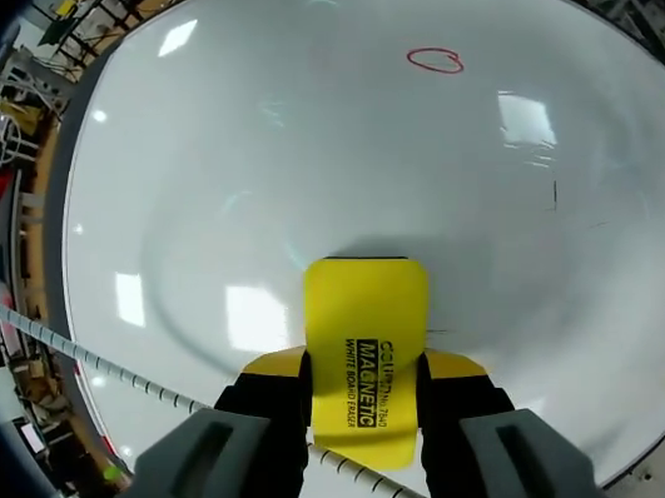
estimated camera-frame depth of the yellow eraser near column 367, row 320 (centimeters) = 9.3
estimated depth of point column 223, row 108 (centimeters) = 14.4
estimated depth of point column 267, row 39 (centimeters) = 14.1
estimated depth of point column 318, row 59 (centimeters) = 13.3
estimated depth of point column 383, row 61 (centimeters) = 12.6
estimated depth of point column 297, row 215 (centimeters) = 13.3
